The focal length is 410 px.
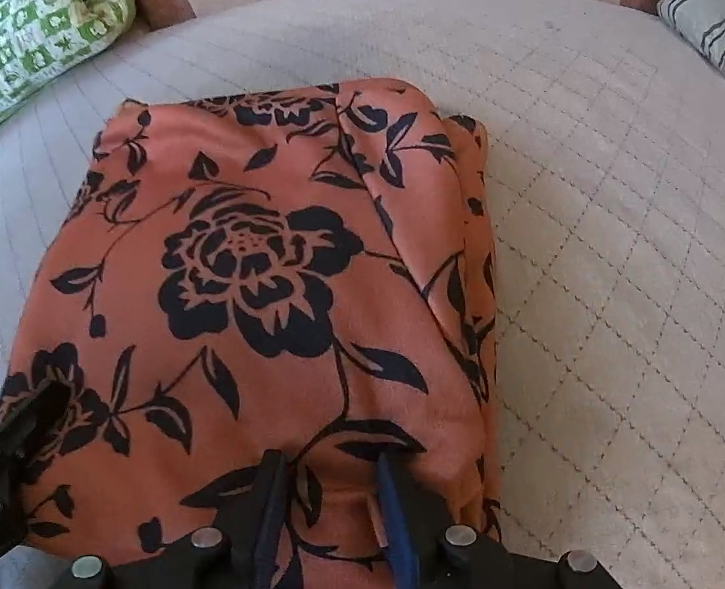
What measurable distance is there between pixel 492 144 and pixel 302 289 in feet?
0.577

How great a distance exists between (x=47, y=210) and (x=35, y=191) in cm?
5.4

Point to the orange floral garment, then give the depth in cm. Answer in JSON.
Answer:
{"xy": [256, 299], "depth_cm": 14.0}

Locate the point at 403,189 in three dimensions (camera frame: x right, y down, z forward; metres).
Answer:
(0.017, -0.042, 0.157)

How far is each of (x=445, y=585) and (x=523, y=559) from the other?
0.066 ft

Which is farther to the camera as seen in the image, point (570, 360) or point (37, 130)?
point (37, 130)

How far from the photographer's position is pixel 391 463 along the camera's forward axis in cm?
10.4

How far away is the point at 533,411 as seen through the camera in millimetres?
164

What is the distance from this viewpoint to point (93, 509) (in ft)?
0.348

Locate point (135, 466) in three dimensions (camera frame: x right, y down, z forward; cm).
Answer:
(-7.8, 5.8, 11.5)

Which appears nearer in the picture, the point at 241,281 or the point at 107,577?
the point at 107,577

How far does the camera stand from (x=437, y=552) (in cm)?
7.0

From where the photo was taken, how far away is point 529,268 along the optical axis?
198 millimetres

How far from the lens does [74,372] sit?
0.139 m

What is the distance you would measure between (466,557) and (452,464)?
4.4 centimetres

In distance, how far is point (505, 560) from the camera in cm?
6.4

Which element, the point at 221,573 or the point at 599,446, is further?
the point at 599,446

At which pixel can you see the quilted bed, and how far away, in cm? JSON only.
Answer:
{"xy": [650, 285], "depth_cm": 18.6}

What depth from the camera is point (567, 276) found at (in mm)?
194
